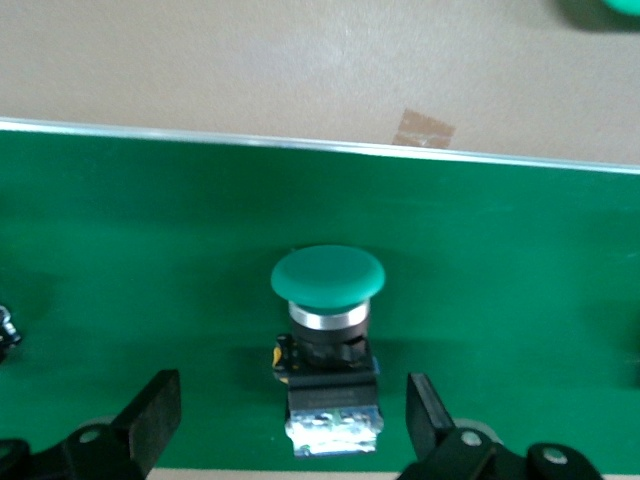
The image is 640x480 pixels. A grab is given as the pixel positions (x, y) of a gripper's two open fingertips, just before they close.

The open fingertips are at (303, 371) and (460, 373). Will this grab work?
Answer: No

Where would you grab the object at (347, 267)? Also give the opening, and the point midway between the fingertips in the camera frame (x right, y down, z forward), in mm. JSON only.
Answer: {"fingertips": [[244, 347], [398, 345]], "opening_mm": 61, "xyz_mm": [0, 41, 153]}

